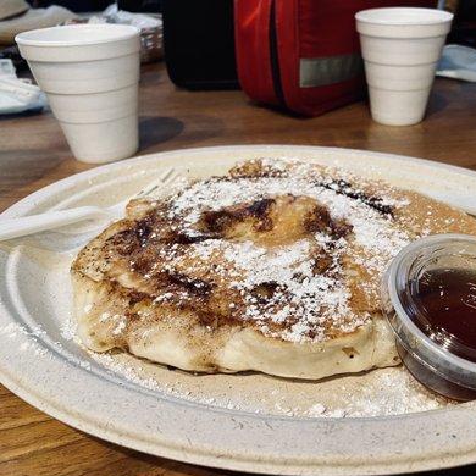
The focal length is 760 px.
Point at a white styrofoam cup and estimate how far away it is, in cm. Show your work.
Position in the image: (89, 84)
Endpoints: (64, 26), (121, 158)
Apparent size = √((121 - 64)² + (158 - 26)²) = 144 px
True size ≈ 7.9 cm
Depth = focal length × true size / apparent size = 760 × 7.9 / 144 = 41.7 cm
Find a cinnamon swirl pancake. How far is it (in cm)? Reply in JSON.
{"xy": [255, 272], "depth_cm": 29.5}
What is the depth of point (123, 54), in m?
0.411
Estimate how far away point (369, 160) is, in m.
0.398
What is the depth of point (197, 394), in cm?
27.3
